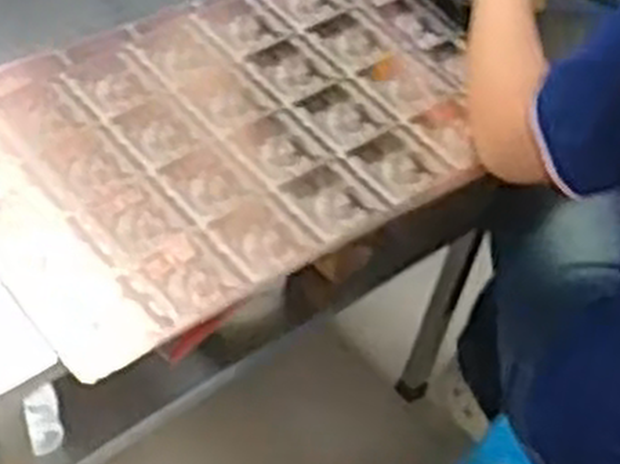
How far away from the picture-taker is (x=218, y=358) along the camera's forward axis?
116.0 cm

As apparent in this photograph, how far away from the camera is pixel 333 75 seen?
1.12 meters

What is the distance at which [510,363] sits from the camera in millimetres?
1114

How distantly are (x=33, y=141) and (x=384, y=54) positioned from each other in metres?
0.38

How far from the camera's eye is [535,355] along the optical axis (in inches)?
42.76

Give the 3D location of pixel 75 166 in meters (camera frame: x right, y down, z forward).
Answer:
(-0.225, -0.063, 1.005)

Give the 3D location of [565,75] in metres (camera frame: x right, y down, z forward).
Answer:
(0.196, -0.120, 0.871)

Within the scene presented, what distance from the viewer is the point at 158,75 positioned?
3.612ft

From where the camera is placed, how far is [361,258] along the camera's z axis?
47.34 inches

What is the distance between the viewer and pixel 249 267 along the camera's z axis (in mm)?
953

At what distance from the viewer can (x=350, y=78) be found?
1.13 metres

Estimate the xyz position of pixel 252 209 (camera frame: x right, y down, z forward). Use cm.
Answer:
(-5.5, -2.1, 100.2)

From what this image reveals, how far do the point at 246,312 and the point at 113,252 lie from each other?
25.8 centimetres

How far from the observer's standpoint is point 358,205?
1014 mm

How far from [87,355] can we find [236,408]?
0.67 m

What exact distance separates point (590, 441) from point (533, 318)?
0.14 meters
